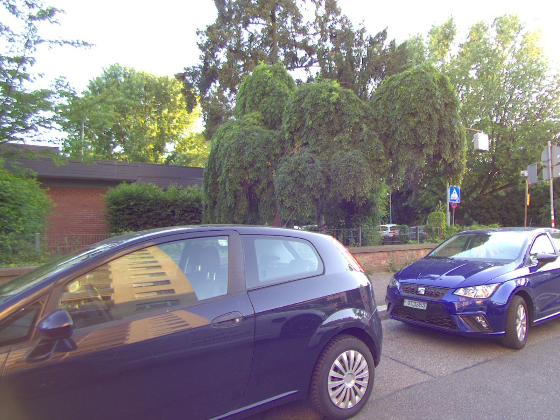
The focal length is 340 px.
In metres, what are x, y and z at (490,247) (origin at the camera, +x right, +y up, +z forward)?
(3.60, -0.61, 5.67)

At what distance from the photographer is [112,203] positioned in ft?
43.8

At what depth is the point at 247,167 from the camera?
9.91 meters

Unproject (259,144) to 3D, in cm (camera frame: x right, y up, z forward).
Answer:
(-57, 180, 987)

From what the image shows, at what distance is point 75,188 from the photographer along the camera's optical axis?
15.3 metres

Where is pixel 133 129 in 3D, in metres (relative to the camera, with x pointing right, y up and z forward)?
(-17.71, 9.41, 43.14)

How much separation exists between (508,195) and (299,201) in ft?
85.8

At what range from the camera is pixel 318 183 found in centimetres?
900

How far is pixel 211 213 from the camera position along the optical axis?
439 inches

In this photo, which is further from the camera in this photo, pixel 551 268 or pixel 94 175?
pixel 94 175

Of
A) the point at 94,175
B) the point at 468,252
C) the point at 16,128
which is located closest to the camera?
the point at 468,252

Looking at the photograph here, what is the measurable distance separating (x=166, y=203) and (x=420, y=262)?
452 inches

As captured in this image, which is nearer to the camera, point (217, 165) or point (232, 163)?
point (232, 163)

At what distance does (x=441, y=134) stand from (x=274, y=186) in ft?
15.1

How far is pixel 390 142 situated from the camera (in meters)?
9.40

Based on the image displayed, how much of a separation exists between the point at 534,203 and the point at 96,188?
1205 inches

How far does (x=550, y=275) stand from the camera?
14.8ft

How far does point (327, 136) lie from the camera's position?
9.51 metres

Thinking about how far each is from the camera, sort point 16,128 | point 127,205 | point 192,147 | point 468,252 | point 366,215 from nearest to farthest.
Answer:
point 468,252 < point 16,128 < point 366,215 < point 127,205 < point 192,147

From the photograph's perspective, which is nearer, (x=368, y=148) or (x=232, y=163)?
(x=368, y=148)

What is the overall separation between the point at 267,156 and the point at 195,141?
3568cm

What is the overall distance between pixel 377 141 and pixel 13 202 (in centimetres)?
841

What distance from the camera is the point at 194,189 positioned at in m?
15.8
